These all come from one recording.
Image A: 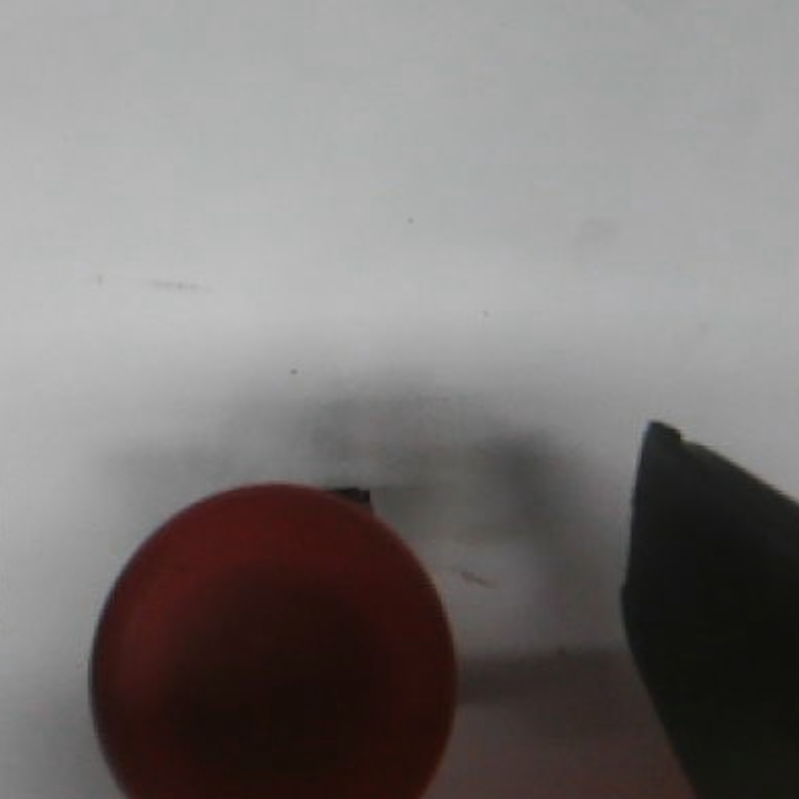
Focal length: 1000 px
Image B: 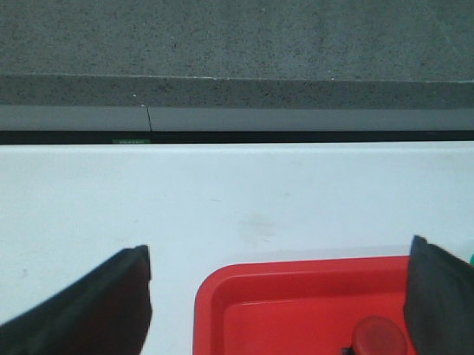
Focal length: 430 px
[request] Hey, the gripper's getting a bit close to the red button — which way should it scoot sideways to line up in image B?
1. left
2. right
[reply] 2
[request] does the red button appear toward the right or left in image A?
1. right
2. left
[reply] 2
